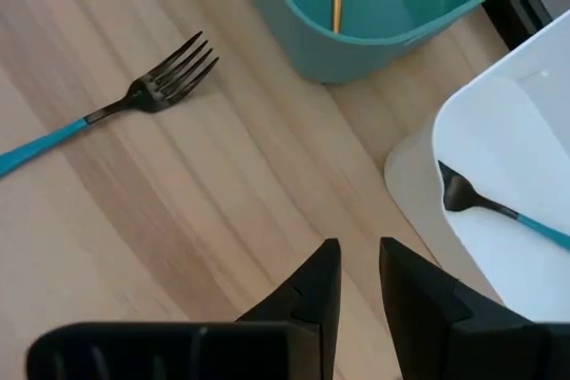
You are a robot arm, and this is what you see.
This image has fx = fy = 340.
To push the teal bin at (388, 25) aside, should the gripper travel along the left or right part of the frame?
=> Right
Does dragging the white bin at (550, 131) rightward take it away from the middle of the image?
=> Yes
